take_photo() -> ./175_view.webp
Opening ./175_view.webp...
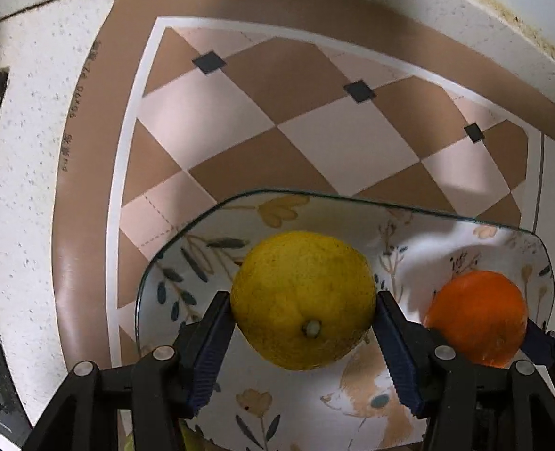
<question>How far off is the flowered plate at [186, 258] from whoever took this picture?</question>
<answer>roughly 126mm</answer>
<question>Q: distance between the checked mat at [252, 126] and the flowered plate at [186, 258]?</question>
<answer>roughly 73mm</answer>
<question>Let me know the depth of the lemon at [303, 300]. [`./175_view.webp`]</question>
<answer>roughly 93mm</answer>
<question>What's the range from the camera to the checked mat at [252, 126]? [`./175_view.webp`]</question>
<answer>roughly 141mm</answer>
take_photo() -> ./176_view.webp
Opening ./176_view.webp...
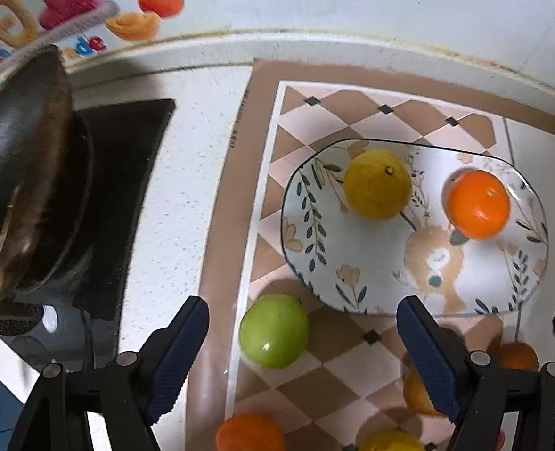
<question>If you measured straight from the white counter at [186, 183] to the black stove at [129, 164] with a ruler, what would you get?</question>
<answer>roughly 88mm</answer>
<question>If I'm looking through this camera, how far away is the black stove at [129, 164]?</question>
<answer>roughly 315mm</answer>
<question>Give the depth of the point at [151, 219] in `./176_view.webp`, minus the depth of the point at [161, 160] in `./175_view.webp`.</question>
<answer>157mm</answer>
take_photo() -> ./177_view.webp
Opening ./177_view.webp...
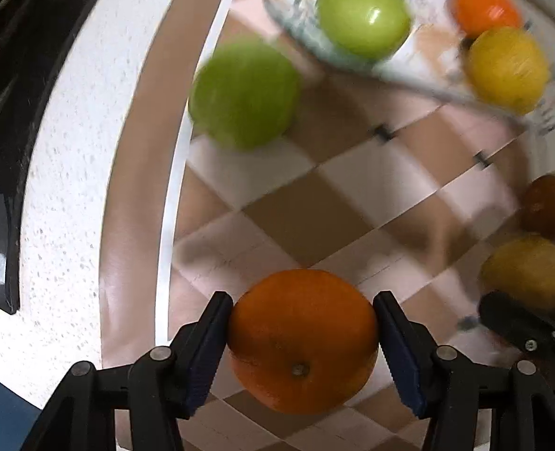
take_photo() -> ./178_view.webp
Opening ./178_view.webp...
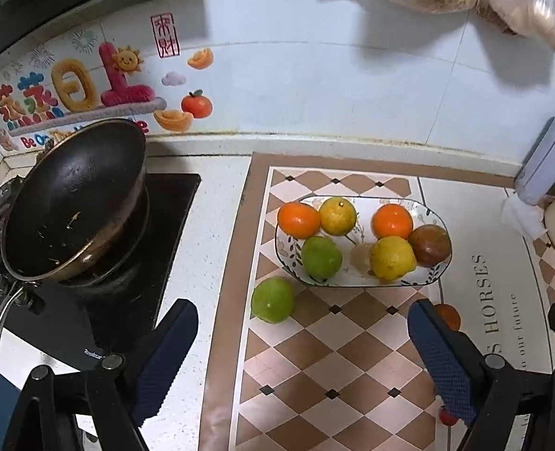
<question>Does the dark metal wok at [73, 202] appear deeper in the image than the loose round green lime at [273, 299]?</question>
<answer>yes</answer>
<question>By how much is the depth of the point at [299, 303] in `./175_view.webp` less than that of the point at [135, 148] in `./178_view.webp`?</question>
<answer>315mm</answer>
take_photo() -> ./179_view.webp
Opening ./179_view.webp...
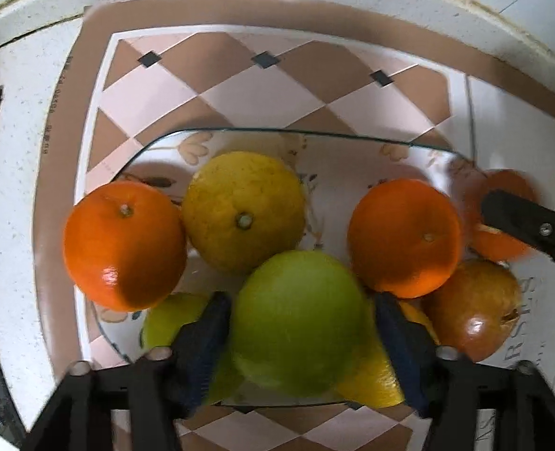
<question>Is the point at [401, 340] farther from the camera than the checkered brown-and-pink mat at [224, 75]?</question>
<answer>no</answer>
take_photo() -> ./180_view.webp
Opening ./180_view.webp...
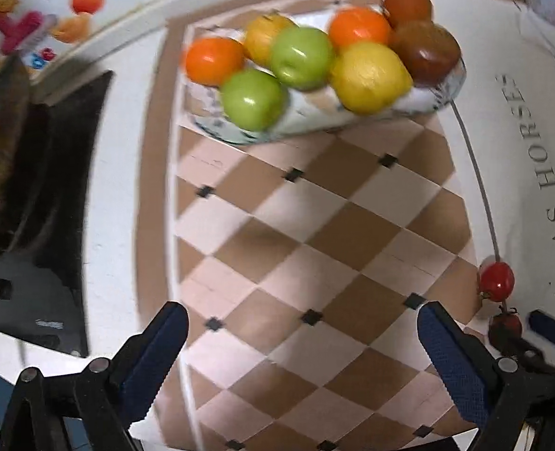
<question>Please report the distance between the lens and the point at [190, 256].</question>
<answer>roughly 256mm</answer>
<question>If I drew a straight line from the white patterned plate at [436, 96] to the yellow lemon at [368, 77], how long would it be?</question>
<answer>roughly 84mm</answer>
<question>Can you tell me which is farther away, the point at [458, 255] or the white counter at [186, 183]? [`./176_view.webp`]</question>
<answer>the white counter at [186, 183]</answer>
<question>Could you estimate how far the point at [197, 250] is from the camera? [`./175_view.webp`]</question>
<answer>roughly 126mm</answer>
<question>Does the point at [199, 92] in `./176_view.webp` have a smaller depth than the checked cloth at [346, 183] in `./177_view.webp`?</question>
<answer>no</answer>
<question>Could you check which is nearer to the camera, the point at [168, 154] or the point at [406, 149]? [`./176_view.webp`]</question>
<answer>the point at [406, 149]</answer>
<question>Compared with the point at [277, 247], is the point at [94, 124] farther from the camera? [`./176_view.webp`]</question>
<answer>yes</answer>
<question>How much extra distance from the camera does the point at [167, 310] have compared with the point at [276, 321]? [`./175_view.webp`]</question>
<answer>roughly 35mm</answer>
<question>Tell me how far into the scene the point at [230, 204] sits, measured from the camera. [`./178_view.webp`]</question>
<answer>roughly 507mm</answer>
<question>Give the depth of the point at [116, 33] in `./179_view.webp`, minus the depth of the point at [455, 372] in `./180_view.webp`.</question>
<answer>91mm</answer>
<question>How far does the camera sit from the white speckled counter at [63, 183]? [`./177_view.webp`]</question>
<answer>roughly 165mm</answer>
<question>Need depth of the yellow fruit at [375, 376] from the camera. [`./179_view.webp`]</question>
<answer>roughly 117mm</answer>
